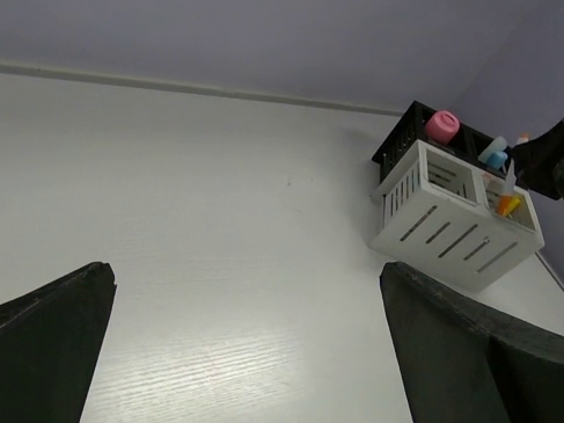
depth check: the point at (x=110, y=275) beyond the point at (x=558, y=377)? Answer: Yes.
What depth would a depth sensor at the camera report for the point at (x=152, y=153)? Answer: 601mm.
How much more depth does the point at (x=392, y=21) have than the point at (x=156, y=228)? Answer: 282mm.
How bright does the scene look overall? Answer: Rather dim
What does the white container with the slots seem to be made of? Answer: It seems to be made of plastic.
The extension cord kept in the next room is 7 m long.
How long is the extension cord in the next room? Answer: 7 m long
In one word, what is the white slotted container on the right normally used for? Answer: Storage
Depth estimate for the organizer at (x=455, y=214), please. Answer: 587mm.
